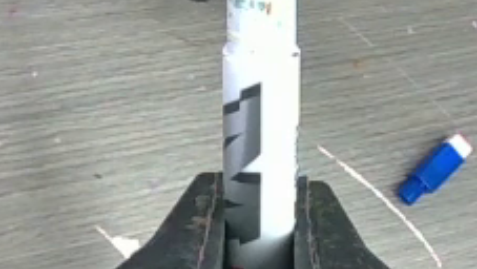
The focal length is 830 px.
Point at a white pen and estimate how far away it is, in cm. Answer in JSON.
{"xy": [261, 64], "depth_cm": 10.1}
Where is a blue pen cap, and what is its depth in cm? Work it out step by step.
Location: (444, 160)
Endpoints: (403, 202), (466, 139)
Apparent span = √((466 - 403)² + (202 - 139)²) = 89 px
Physical span ≈ 4.1 cm
Distance from the camera = focal length · physical span / apparent span = 830 · 4.1 / 89 = 38.2 cm
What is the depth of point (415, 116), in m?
0.388
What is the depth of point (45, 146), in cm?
34.8
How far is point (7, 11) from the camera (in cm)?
35.3
